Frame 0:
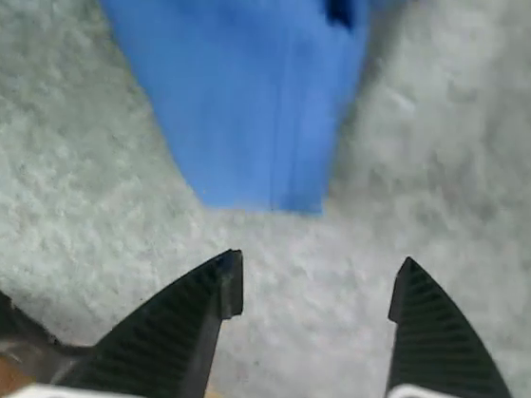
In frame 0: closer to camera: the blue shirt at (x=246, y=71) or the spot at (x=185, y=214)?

Pretty sure it's the blue shirt at (x=246, y=71).

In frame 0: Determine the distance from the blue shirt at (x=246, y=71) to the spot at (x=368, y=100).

I get 1.5 inches.

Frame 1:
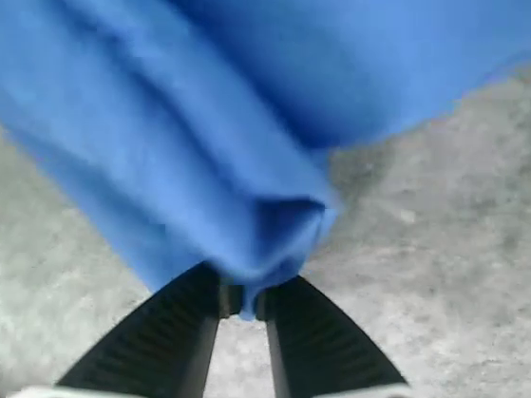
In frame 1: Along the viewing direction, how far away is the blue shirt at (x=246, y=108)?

3.3 inches, roughly.

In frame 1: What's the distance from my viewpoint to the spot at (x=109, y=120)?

I'd estimate 3.4 inches.

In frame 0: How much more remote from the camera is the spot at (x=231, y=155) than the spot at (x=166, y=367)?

It's 2.2 inches deeper.

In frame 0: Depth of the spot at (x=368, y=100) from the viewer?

I'd say 5.2 inches.

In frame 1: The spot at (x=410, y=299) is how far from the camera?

Roughly 4.9 inches from the viewpoint.

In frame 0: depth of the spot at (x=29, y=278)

Around 7.6 inches.

